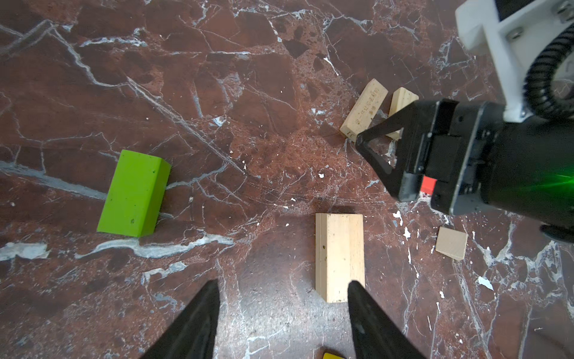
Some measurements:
**Question:** In this photo, which way should my eyes move to go from the lime-green bar to the pale grooved block at (339, 243), right or left?
**Answer:** right

**Question:** If someone behind the camera can't find the pale grooved block at (339, 243), should I say check to the left or right of the lime-green bar?
**Answer:** right

